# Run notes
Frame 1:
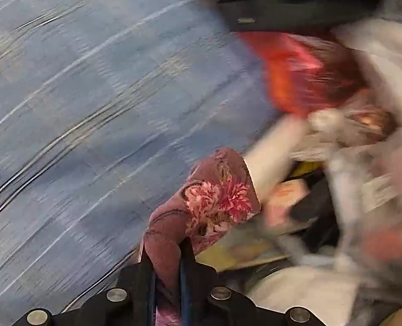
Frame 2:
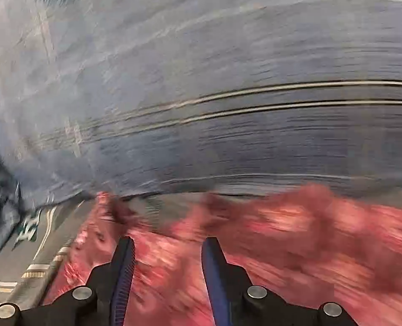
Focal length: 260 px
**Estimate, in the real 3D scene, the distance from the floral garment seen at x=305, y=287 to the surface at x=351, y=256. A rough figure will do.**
~44 mm

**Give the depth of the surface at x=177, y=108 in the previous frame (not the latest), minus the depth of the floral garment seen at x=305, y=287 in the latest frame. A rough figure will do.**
136 mm

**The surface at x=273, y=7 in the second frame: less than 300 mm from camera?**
yes

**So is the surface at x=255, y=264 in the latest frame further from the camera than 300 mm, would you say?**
no

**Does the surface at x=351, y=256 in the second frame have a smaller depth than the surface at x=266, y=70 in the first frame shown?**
yes

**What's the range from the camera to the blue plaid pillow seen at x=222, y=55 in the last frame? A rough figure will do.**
~194 mm

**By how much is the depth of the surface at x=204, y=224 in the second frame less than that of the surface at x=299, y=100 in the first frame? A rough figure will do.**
107 mm

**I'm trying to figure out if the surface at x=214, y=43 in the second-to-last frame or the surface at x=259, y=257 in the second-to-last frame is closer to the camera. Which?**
the surface at x=259, y=257 in the second-to-last frame

